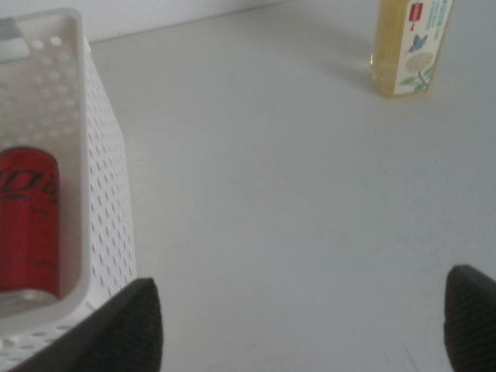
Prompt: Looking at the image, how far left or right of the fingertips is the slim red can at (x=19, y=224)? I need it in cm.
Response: 21.1 cm to the left

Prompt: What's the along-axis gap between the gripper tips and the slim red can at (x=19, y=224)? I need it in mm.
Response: approx. 223 mm

